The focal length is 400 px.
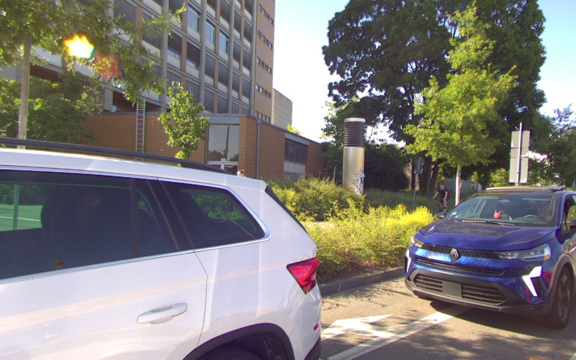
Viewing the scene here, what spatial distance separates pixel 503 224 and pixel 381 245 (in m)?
2.73

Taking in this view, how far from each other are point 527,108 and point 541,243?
30.5 meters

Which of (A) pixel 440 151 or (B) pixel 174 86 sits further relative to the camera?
(A) pixel 440 151

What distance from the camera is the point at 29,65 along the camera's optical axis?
4281 millimetres

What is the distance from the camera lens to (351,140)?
1828 cm

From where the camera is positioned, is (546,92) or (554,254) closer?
(554,254)

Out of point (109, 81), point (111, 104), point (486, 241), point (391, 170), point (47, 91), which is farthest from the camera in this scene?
point (391, 170)

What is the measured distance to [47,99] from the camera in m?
19.2

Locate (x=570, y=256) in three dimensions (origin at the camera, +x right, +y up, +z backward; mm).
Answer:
(3189, -832, -4703)

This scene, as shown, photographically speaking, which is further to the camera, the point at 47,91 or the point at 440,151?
the point at 47,91

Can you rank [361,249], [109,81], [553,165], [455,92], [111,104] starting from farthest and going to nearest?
[111,104], [553,165], [455,92], [361,249], [109,81]

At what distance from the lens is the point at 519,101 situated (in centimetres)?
2982

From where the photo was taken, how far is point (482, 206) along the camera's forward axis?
685 centimetres

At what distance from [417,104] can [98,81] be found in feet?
29.5

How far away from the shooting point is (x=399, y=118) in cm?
3301

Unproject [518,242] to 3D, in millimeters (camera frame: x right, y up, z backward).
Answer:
(2519, -663, -4532)

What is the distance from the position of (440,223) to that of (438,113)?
6.51 m

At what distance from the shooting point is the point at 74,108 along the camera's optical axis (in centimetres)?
2069

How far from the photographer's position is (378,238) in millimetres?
7850

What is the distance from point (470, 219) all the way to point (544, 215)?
133 cm

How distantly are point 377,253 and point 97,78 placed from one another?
216 inches

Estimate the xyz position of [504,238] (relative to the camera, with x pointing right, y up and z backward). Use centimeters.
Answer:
(240, -63, -461)

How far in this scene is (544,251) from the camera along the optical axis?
4.53m
